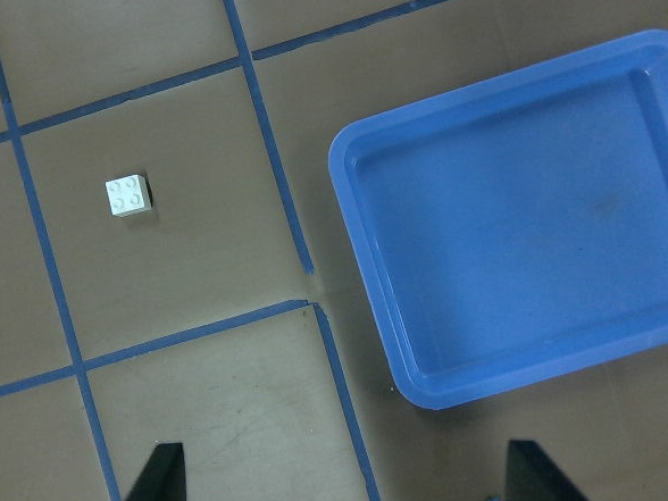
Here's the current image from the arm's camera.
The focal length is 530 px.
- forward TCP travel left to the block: 34.4 centimeters.
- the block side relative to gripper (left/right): Left.
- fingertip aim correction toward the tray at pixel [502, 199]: Right 16.7 centimeters / up 7.5 centimeters.
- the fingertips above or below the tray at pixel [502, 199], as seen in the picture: Below.
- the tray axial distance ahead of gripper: 34.3 centimeters.
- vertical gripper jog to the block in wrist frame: Up 7.7 centimeters.
